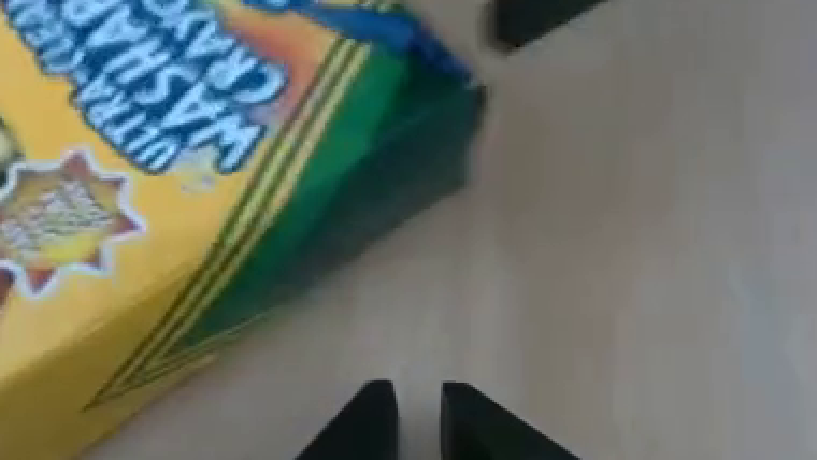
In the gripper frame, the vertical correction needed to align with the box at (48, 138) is 1.7 inches up.
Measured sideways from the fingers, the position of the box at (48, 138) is 2.1 inches left.
